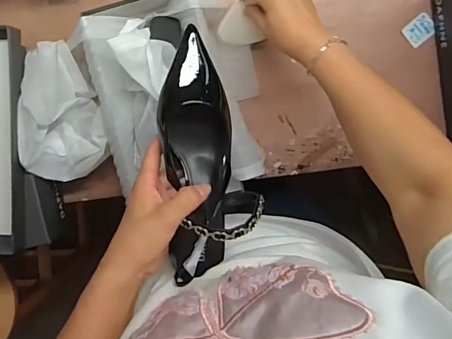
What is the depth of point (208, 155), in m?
0.395
